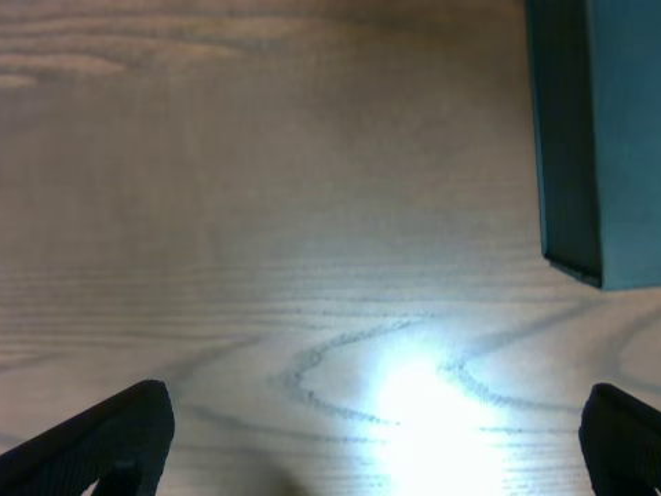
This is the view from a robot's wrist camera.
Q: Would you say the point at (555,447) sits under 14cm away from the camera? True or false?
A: False.
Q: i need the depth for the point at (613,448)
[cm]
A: 7.9cm.
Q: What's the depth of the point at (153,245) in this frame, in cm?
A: 30.5cm.
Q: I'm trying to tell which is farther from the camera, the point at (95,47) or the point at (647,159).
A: The point at (95,47).
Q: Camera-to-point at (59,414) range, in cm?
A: 33.3cm.
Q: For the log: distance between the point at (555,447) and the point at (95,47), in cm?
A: 39.5cm.
